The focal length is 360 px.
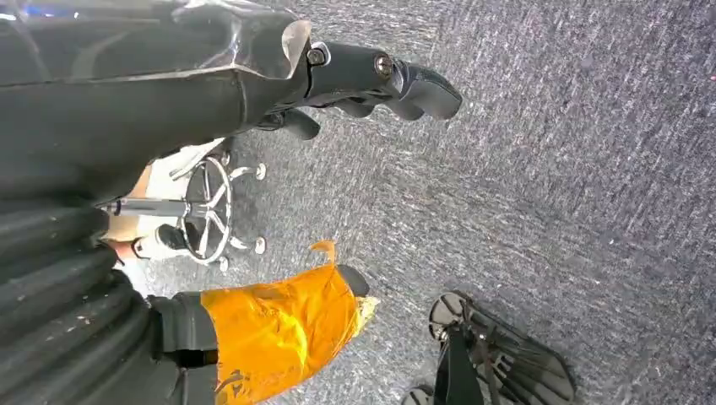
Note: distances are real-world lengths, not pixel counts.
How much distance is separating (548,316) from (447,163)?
0.869 ft

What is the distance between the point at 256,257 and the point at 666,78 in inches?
32.66

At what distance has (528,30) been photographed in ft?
1.673

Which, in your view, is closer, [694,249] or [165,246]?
[694,249]

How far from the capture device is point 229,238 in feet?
3.075

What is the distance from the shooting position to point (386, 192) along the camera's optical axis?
65.8 centimetres

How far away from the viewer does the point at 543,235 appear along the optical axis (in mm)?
490

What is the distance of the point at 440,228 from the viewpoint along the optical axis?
0.589 metres

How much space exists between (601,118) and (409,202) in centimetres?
30.2

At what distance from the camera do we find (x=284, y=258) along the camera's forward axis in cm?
82.8

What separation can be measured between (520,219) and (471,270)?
107 millimetres

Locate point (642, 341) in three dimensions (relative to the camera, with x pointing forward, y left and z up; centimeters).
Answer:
(41.9, -32.5, -16.1)

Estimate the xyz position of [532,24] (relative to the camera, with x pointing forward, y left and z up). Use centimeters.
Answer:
(50.6, -23.7, 25.4)

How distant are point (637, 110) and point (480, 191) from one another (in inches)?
8.42

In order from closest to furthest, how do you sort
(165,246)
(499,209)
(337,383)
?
(499,209), (337,383), (165,246)

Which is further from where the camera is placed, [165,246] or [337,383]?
[165,246]

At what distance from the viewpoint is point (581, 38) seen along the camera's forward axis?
0.467m

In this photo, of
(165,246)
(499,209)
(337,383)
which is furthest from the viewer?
(165,246)

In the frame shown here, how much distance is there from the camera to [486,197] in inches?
21.30

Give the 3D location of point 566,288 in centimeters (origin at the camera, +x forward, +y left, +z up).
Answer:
(47.1, -26.5, -11.0)

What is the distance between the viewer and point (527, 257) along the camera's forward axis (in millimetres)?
502

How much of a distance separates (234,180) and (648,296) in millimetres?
888

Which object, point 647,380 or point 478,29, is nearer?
point 647,380
